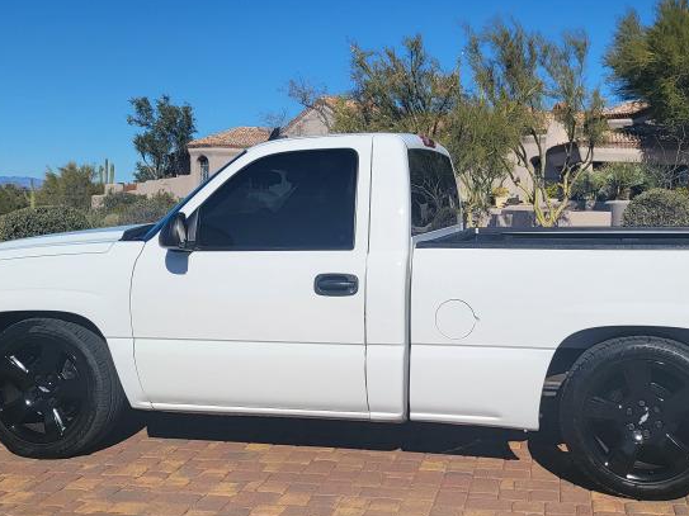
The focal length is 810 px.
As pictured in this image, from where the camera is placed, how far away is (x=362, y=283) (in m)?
4.25

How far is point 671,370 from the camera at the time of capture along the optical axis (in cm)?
390

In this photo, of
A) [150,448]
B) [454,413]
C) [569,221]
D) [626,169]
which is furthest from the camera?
[626,169]

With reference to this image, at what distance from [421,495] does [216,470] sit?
124 centimetres

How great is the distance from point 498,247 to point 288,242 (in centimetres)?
117

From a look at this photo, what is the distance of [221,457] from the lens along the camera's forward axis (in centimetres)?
501

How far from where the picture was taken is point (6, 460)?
5.05m

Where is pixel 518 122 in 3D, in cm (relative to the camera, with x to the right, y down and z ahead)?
(525, -410, 2389)

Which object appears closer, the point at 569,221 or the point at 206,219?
the point at 206,219

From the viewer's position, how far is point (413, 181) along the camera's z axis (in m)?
4.67

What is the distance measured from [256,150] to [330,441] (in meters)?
1.91

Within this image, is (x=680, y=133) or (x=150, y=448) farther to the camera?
(x=680, y=133)

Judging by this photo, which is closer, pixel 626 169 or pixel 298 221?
pixel 298 221

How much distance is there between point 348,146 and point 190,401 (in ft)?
5.56

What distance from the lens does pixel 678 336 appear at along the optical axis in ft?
12.9

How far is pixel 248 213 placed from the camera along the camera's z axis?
184 inches

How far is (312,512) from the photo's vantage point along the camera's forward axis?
13.5 ft

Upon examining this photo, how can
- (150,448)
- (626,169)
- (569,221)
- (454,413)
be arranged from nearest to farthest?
1. (454,413)
2. (150,448)
3. (569,221)
4. (626,169)

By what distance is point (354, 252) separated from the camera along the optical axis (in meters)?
4.31

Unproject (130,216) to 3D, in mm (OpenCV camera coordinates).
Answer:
(-6083, -1212, 23696)

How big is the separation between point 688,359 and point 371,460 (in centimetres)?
195

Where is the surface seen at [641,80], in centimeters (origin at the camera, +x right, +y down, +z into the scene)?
(1033, -618, 2714)

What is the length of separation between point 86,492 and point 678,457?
3.10m
